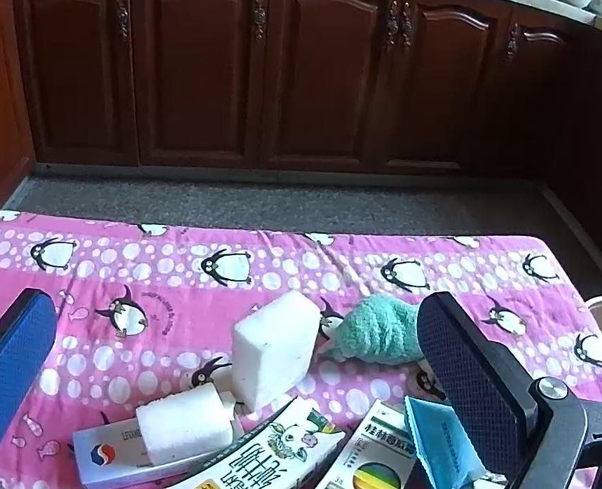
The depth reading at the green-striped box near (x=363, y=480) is 0.251 meters.
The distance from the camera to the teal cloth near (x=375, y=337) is 0.350 meters.
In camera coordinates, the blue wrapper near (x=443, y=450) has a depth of 0.257 meters.
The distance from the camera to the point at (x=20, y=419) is 0.273 meters.
